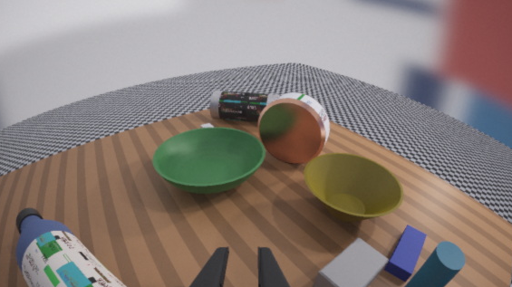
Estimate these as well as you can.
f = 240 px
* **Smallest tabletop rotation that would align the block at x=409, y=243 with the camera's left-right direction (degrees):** 45
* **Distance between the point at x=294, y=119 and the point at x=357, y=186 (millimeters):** 102
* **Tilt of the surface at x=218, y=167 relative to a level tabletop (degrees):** 0
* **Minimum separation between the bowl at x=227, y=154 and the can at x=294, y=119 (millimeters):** 8
